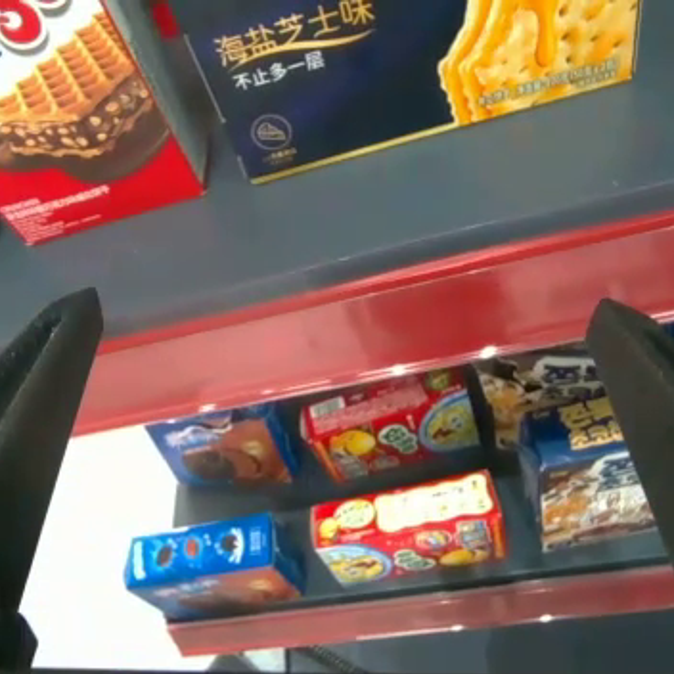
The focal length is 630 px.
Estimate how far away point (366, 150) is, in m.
0.256
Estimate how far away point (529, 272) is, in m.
0.209
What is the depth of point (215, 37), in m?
0.225
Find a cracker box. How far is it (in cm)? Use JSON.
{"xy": [424, 527], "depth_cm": 48.0}
